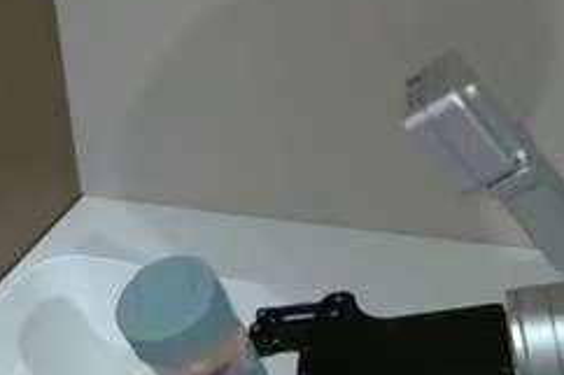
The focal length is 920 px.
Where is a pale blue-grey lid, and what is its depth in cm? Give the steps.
Location: (178, 315)
Endpoints: (149, 264), (197, 360)
Apparent size = sqrt((197 - 149)**2 + (360 - 264)**2) = 107 px
Actual size ~ 5.0 cm
Depth = focal length * actual size / apparent size = 920 * 5.0 / 107 = 43.0 cm
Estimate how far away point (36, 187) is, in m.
0.880
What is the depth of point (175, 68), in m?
0.865
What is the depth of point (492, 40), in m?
0.758
